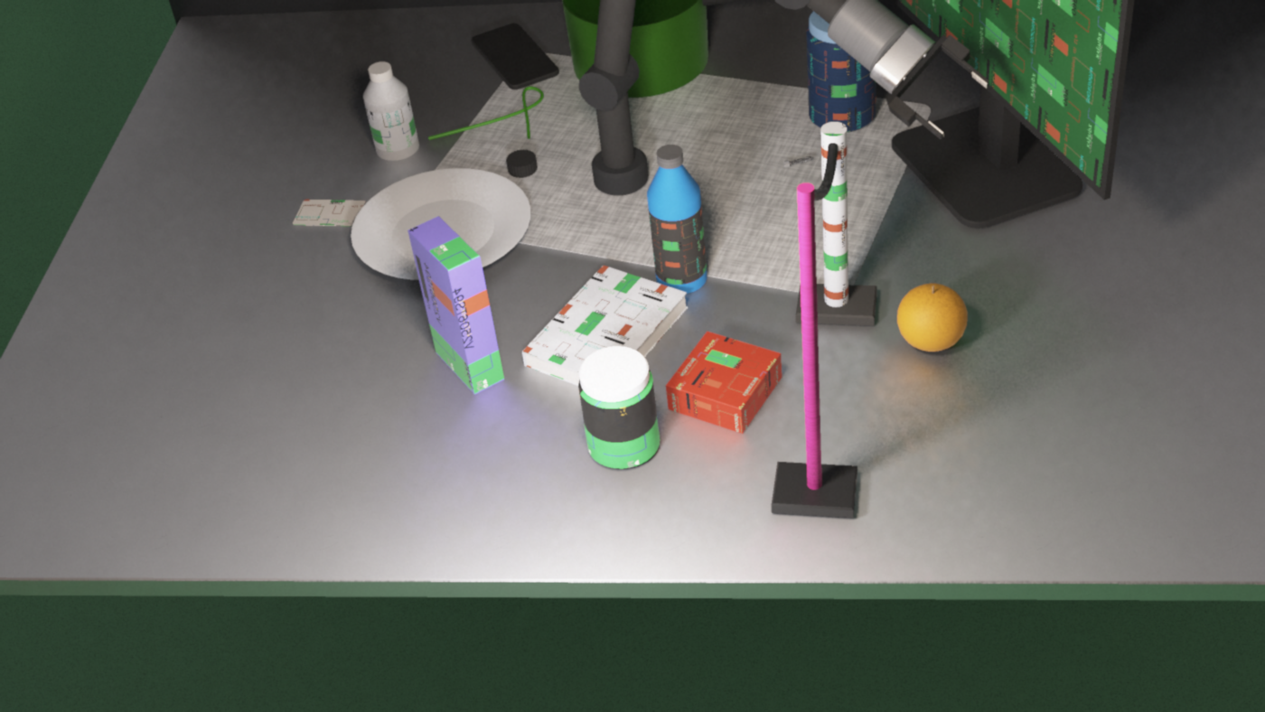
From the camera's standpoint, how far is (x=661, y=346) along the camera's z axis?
1951mm

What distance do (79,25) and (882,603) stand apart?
2664 mm

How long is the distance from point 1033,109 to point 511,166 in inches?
26.61

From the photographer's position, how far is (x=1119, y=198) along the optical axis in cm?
207.5

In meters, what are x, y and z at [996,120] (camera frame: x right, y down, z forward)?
(0.452, -0.292, 2.086)

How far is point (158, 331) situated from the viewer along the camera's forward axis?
205.9 centimetres

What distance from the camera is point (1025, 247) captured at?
79.63 inches

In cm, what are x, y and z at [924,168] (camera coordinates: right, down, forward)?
(37.2, -23.9, 213.8)

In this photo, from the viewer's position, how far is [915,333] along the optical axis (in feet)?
6.12

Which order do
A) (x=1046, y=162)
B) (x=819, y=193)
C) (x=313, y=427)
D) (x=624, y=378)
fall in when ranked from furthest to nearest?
(x=1046, y=162)
(x=313, y=427)
(x=624, y=378)
(x=819, y=193)

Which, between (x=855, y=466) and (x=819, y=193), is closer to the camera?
(x=819, y=193)

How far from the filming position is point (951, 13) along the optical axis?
2.09 m

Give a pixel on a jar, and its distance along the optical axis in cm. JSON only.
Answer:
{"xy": [837, 81], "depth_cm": 217.0}

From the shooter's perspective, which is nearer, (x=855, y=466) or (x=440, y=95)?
(x=855, y=466)

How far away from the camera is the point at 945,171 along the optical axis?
2.13m

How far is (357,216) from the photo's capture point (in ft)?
7.09

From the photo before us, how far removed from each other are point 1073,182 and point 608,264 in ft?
1.93

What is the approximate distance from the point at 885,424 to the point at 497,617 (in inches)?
40.60
